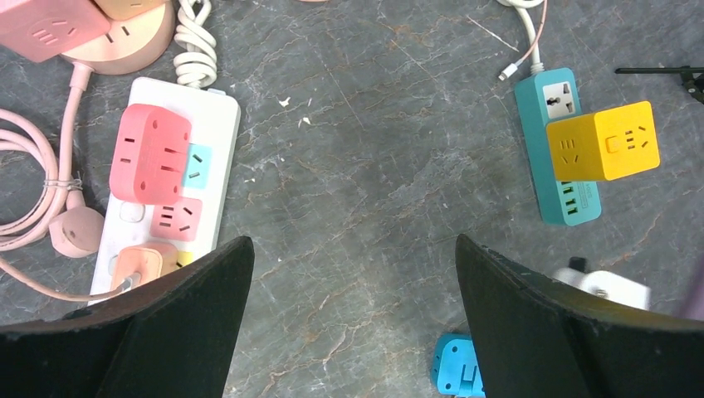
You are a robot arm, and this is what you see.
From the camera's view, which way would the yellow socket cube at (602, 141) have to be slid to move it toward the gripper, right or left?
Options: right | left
left

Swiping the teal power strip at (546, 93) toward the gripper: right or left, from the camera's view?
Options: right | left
left

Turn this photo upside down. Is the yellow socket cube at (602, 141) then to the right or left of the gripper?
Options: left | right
left

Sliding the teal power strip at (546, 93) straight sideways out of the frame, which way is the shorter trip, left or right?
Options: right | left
right

